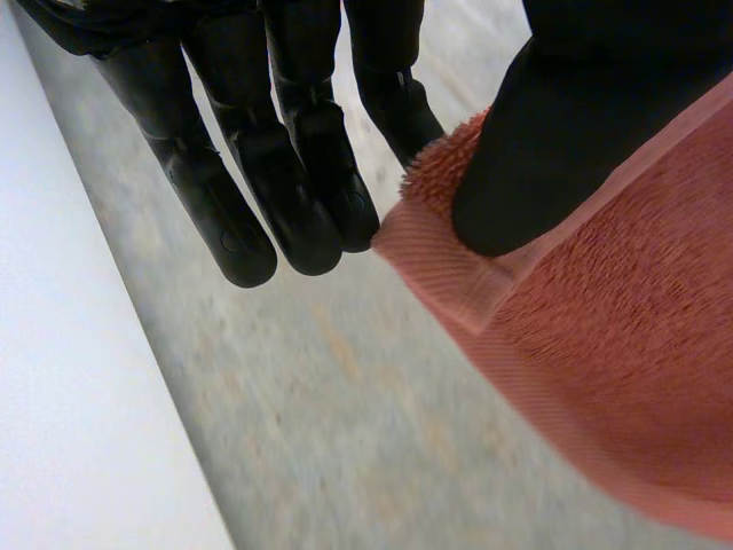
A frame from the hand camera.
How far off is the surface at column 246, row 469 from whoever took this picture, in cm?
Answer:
Looks like 53.5 centimetres.
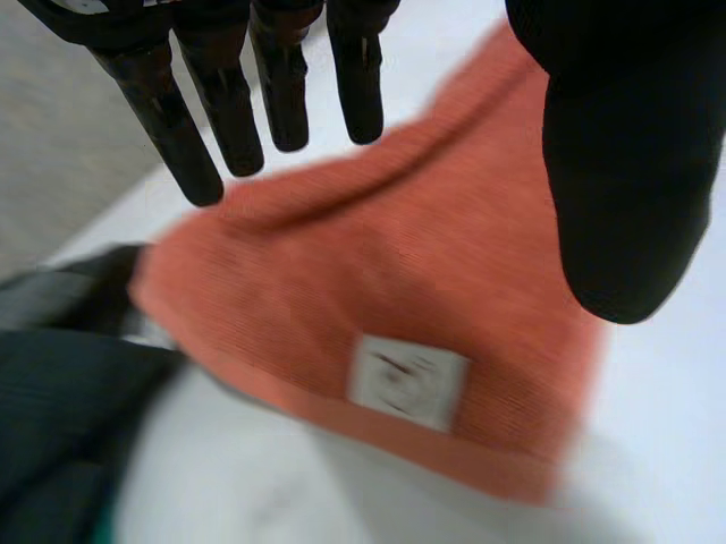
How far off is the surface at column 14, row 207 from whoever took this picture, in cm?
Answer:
Looks like 57.4 centimetres.
